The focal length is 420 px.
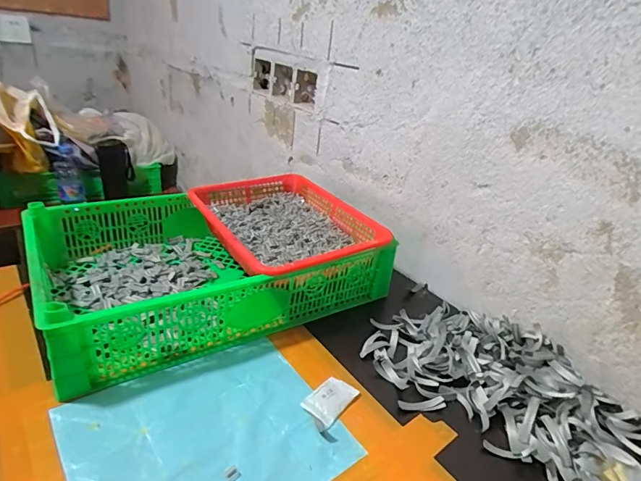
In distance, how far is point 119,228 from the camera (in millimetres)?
659

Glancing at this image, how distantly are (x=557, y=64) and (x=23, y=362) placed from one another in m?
0.707

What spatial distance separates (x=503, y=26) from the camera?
54.3 centimetres

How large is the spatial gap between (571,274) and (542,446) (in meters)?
0.217

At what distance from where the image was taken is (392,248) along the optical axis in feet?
2.103

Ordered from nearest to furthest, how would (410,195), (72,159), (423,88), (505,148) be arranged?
(505,148) → (423,88) → (410,195) → (72,159)

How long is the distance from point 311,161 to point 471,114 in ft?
1.302

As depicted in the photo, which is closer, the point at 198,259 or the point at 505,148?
the point at 505,148

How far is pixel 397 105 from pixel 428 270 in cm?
28.5

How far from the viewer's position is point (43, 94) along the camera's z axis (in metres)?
1.191

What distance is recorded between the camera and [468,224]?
641mm

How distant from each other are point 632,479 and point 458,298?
31.3cm

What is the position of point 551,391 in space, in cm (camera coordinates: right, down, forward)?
(27.1, 17.7, 49.1)

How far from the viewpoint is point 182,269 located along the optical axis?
633 mm

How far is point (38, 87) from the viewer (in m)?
1.186

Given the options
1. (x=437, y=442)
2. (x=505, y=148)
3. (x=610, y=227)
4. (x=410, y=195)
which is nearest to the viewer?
(x=437, y=442)

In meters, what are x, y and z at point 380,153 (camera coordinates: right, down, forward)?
(0.108, -0.157, 0.754)

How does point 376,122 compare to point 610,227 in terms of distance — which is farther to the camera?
point 376,122

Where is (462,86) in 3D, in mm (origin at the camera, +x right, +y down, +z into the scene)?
(206, -223, 606)

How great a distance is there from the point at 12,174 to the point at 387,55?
119.2 centimetres

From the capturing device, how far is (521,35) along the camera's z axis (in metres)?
0.529

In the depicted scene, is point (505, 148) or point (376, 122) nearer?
point (505, 148)

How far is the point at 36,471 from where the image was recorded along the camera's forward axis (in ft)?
1.205
